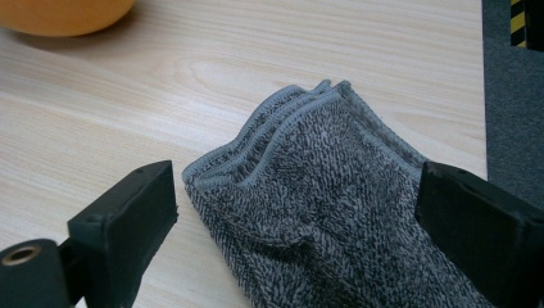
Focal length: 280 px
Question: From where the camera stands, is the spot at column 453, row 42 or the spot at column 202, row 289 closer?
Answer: the spot at column 202, row 289

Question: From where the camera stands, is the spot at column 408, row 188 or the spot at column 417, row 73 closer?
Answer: the spot at column 408, row 188

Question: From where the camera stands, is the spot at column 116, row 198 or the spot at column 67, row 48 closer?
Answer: the spot at column 116, row 198

